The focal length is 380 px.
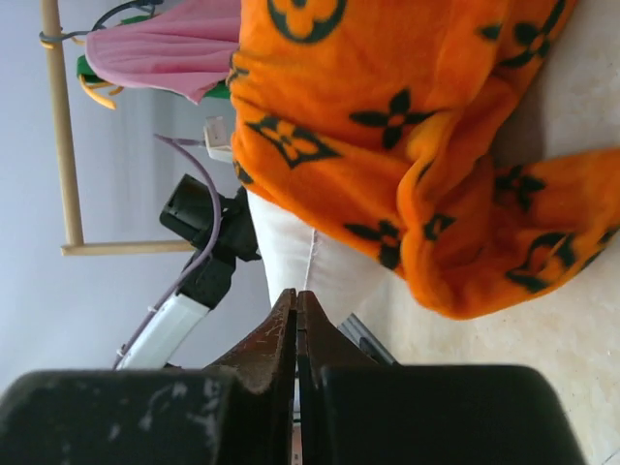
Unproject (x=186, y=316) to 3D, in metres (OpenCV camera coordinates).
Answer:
(-0.171, 0.111, 0.524)

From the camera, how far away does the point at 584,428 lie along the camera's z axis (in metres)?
0.265

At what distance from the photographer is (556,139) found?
0.921 ft

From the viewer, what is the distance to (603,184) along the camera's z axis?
0.226m

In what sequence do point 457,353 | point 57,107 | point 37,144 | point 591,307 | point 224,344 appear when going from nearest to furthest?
point 591,307 → point 457,353 → point 57,107 → point 37,144 → point 224,344

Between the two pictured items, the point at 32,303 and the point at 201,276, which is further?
the point at 32,303

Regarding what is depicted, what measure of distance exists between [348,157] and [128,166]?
0.730 meters

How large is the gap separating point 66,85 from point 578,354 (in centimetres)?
82.0

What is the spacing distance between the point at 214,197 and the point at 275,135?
259 millimetres

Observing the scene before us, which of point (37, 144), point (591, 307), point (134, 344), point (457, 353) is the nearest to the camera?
point (591, 307)

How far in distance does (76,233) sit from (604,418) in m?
0.788

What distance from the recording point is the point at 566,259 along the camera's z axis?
0.775 ft

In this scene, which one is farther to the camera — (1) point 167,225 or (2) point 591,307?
(1) point 167,225

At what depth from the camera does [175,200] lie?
457mm

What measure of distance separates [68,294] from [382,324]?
68.3 cm

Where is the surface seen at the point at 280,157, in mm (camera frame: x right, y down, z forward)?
(-18, -48, 235)

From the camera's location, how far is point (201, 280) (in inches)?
19.56

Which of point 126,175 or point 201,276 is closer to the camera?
point 201,276

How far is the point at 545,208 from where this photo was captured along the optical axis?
259 millimetres

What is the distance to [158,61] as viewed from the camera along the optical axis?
58.0 centimetres

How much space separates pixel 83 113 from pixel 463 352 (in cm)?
82.1

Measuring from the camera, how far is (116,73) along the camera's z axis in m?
0.560

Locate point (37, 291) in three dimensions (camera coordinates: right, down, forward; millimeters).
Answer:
(-594, 120, 817)
